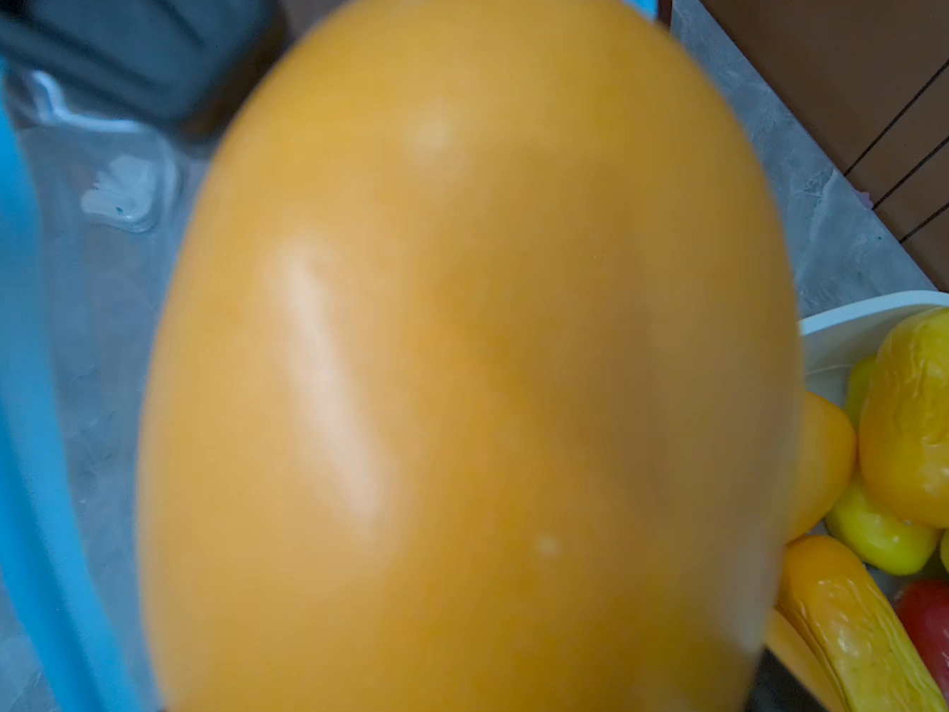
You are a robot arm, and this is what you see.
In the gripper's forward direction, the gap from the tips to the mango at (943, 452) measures 0.11 meters.
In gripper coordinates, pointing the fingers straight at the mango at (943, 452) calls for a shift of 0.21 meters right and 0.06 meters down.
